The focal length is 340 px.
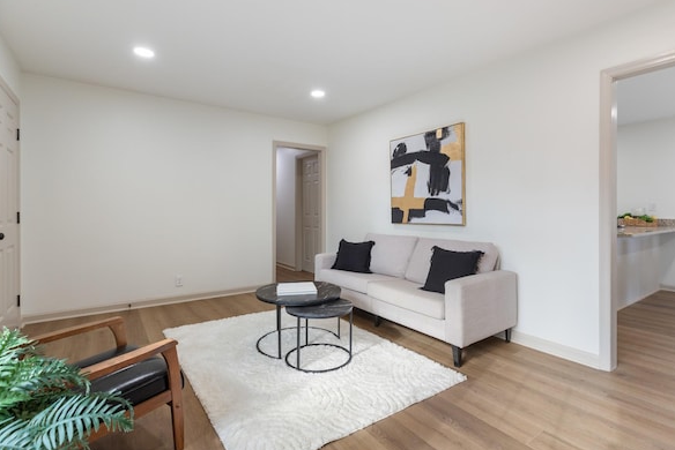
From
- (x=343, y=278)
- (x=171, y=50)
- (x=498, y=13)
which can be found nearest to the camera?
(x=498, y=13)

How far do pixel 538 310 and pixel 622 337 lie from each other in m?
0.96

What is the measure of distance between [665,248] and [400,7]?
17.2ft

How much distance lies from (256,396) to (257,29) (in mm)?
2610

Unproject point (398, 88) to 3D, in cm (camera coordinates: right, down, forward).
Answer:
(68, -154, 384)

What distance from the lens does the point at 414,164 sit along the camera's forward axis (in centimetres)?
393

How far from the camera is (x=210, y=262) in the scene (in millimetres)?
4595

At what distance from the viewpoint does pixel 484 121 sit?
3.25 metres

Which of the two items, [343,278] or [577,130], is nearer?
[577,130]

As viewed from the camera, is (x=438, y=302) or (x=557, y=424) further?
(x=438, y=302)

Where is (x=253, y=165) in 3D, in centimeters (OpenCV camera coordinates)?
(-119, -85, 490)

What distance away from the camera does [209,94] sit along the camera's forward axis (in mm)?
4083

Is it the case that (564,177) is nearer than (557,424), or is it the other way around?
(557,424)

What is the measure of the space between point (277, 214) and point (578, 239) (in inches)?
223

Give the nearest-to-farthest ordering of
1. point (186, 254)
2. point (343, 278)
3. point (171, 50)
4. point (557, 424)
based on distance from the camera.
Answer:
point (557, 424), point (171, 50), point (343, 278), point (186, 254)

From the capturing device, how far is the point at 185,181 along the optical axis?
4.39m

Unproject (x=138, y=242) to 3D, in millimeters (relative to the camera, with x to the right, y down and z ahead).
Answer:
(-2380, 212, 4120)

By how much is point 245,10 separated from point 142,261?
10.2ft

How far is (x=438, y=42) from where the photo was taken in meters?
2.79

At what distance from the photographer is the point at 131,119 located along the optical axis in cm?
404

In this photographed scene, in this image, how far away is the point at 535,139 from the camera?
2879 mm

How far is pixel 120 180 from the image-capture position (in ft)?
13.1

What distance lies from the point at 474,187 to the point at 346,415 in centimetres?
242
